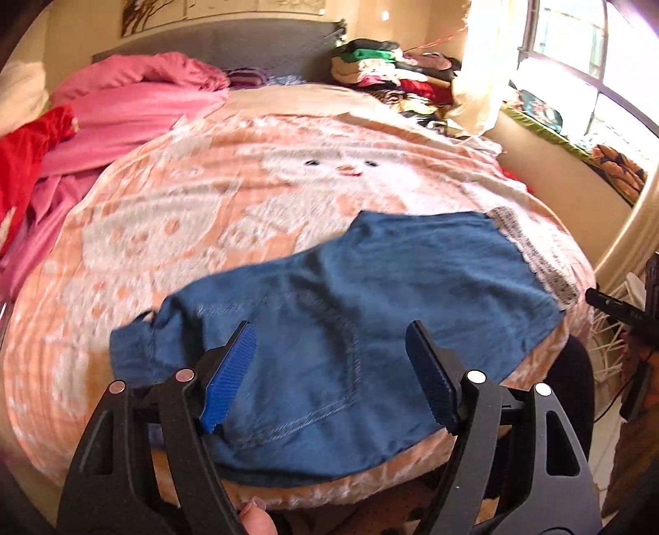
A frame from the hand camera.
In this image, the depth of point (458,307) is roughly 230 millimeters.
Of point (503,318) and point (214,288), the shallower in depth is point (214,288).
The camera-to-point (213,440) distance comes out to 114 millimeters.
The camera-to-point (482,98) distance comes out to 1299 millimeters.
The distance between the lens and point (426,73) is 1452 millimeters.
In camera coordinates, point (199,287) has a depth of 174 millimeters.
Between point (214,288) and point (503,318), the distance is 287 millimeters.
